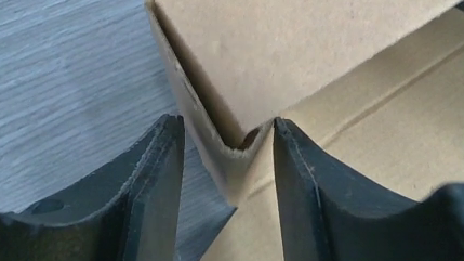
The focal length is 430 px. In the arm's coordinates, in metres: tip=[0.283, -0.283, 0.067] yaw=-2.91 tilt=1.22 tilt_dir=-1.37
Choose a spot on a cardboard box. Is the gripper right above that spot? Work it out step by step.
Cardboard box: at (317, 26)
Spot straight below the gripper: (228, 130)
Error right in the picture ≈ 0.021 m
Error up in the picture ≈ 0.019 m
Picture right, in the arm's axes = (cos(yaw), sin(yaw)) = (cos(-2.91), sin(-2.91)) = (-0.973, -0.230)
Picture up, in the arm's axes = (-sin(yaw), cos(yaw)) = (0.230, -0.973)
Move = error right * picture right + error up * picture up = 0.021 * (-0.973, -0.230) + 0.019 * (0.230, -0.973) = (-0.016, -0.023) m
Goal = tip + move = (0.283, -0.283) + (-0.016, -0.023) = (0.267, -0.306) m
Length of the move = sqrt((-0.016)^2 + (-0.023)^2) = 0.028 m
Lined up (within 0.02 m)? 0.028 >= 0.02, so no
